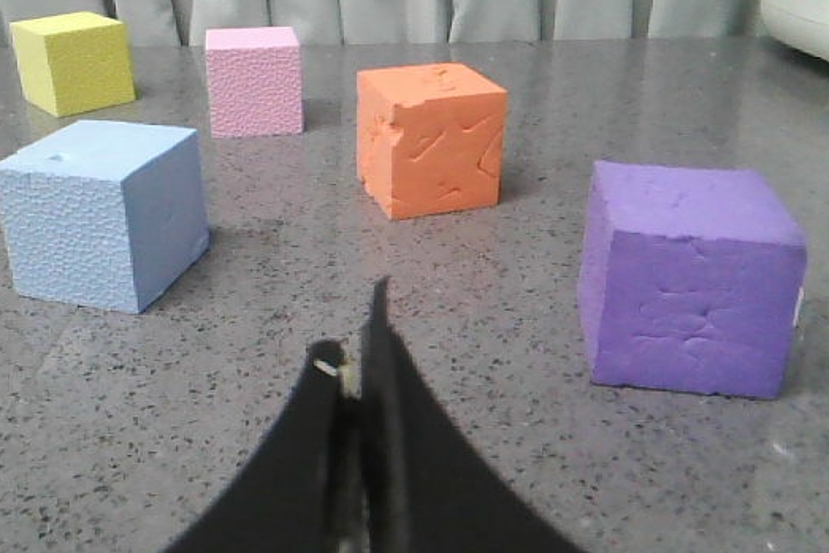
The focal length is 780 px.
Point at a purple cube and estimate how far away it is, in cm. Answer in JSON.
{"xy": [695, 252], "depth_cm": 24.3}
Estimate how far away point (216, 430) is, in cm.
25.1
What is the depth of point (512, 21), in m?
0.739
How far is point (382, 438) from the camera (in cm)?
8.6
